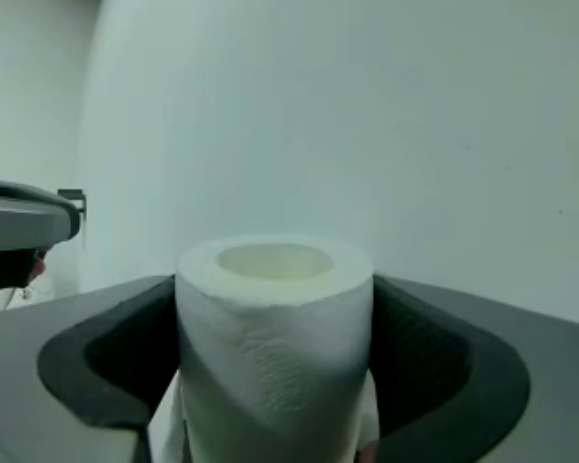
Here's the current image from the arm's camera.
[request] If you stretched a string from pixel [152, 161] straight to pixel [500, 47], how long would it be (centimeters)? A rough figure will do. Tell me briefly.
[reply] Somewhere around 30 centimeters.
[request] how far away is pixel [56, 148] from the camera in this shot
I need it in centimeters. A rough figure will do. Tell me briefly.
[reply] 137 centimeters, roughly.
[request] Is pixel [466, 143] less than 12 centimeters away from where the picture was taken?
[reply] yep
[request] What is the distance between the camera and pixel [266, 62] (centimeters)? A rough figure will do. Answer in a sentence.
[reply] Pixel [266, 62] sits about 13 centimeters away.
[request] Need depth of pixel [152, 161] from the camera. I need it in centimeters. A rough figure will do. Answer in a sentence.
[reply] I'd estimate 27 centimeters.
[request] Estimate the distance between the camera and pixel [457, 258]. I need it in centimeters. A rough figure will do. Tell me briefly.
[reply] Around 8 centimeters.
